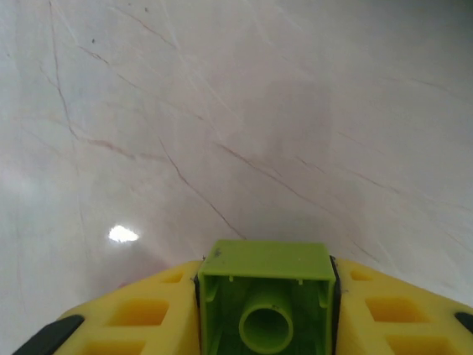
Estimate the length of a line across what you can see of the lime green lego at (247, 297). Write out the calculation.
True size ≈ 3.1 cm
Edge pixels: (200, 297), (333, 297)
Size in pixels = 333 - 200 = 133 px
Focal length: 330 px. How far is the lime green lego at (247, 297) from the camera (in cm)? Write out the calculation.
Distance from the camera = focal length × true size / size in pixels = 330 × 3.1 / 133 = 7.7 cm
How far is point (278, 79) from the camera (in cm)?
10.4
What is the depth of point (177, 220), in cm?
11.1
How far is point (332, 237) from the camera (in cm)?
10.8
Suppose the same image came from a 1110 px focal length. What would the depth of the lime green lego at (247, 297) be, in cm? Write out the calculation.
Distance from the camera = focal length × true size / size in pixels = 1110 × 3.1 / 133 = 25.9 cm
